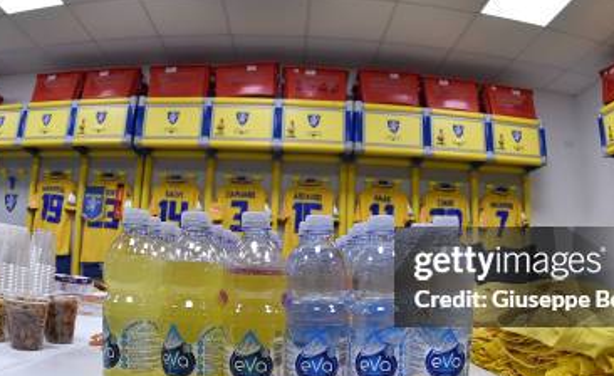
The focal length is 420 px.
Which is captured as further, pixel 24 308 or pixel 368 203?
pixel 368 203

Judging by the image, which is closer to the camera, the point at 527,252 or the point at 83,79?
the point at 527,252

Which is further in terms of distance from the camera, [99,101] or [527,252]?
[99,101]

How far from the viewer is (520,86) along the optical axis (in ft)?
12.5

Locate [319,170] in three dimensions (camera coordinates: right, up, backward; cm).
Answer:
(11, 16, -363)

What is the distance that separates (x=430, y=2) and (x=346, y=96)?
3.08 ft

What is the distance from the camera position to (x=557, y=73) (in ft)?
11.8

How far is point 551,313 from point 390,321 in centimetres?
51

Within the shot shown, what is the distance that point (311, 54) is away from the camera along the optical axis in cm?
363

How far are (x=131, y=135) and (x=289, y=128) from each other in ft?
4.31

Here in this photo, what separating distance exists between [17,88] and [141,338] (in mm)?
4814

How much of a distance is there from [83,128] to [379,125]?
8.14ft

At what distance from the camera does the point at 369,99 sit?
3.43 metres

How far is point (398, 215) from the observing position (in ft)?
11.5

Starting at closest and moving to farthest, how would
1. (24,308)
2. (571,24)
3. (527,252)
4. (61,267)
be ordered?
(24,308) → (527,252) → (571,24) → (61,267)

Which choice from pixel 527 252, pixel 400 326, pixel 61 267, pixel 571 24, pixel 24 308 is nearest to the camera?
pixel 400 326

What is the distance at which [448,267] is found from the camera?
700mm

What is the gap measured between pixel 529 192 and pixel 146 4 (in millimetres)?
3488

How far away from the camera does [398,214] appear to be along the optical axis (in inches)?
138

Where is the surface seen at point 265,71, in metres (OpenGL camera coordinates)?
(-0.35, 0.98, -3.43)

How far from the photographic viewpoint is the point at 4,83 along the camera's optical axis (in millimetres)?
4317

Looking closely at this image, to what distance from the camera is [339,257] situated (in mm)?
677

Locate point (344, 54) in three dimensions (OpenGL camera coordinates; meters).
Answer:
(0.33, 1.17, -3.60)
